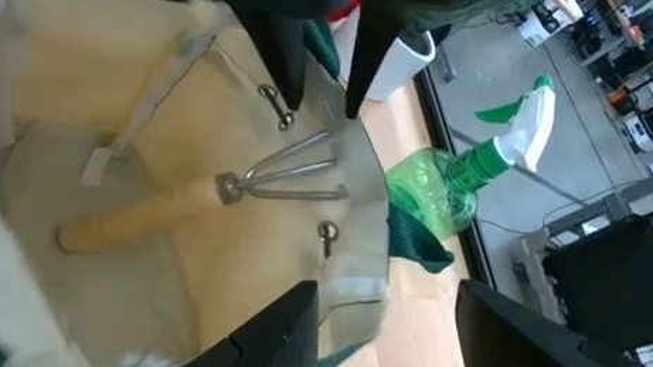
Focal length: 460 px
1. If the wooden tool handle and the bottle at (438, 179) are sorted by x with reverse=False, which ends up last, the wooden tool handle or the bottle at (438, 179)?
The bottle.
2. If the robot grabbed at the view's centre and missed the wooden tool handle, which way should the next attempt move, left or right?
Left.
